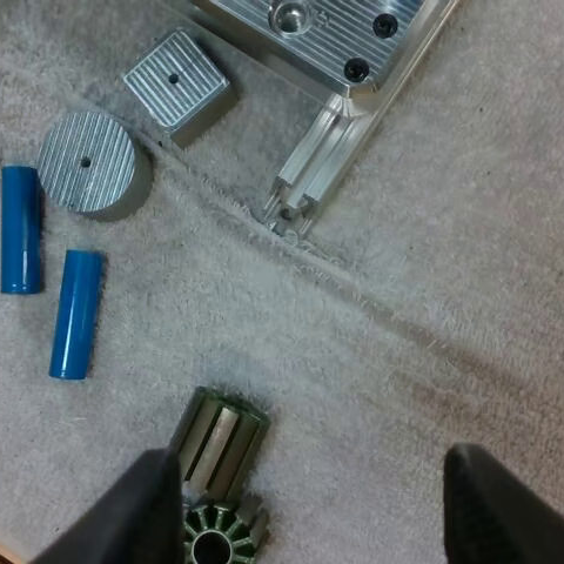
Q1. In the camera's view, should the gripper head right or left to get from the blue cylinder seen at 81,276 to the square metal block seen at 178,82?
A1. right

Q2. In image pixel coordinates, with x growing rightward, does the blue cylinder seen at 81,276 have a larger x value than the square metal block seen at 178,82?
A2. no

Q3. If paint floods the photo upward from the bottom, does the blue cylinder seen at 81,276 stay clear of it longer than the square metal block seen at 178,82?
A3. no

